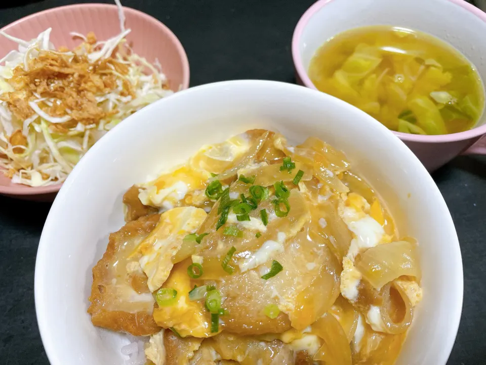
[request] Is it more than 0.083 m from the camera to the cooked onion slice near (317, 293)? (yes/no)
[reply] Yes
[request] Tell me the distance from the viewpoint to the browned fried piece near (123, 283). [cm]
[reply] 21
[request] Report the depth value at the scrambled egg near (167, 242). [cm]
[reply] 21
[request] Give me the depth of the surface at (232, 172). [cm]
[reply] 22
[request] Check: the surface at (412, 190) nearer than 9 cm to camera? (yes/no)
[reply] No
